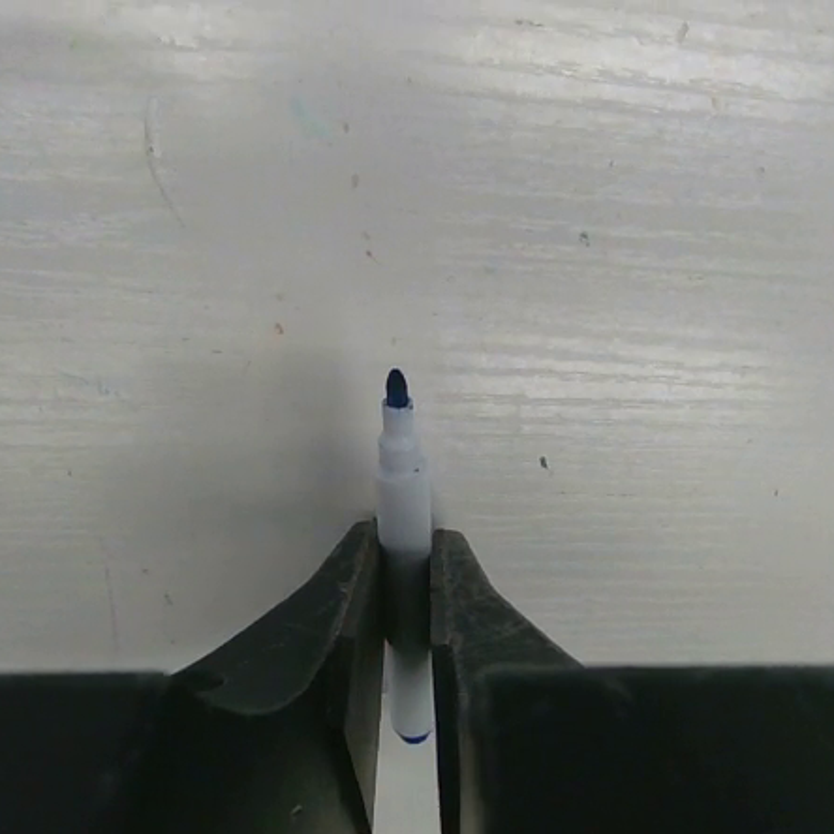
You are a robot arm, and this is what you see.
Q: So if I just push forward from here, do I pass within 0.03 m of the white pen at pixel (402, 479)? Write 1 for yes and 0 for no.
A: 1
